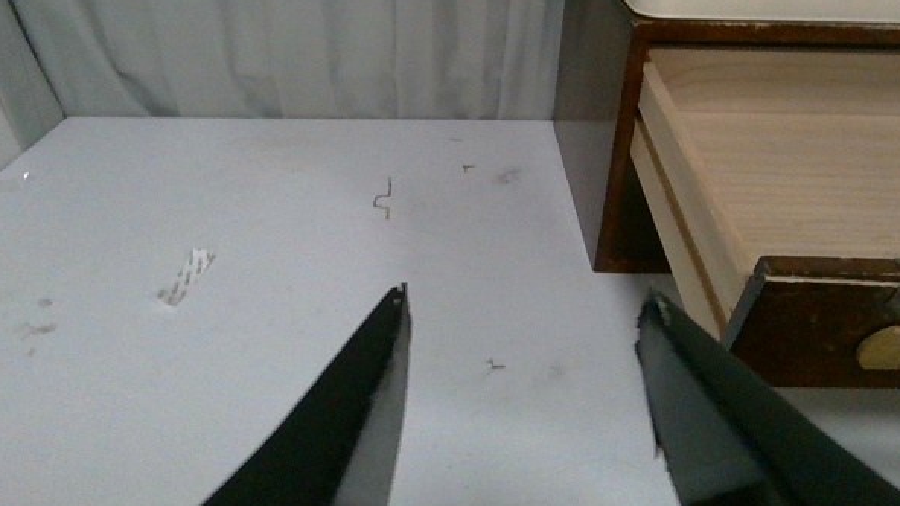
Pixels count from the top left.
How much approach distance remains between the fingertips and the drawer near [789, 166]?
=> 0.266 meters
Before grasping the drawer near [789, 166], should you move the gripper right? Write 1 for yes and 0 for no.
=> 1
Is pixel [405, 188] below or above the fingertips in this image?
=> above
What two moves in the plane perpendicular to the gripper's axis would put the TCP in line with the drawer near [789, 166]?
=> 0.211 meters to the right, 0.131 meters down
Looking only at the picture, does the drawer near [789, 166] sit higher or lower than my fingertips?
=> higher
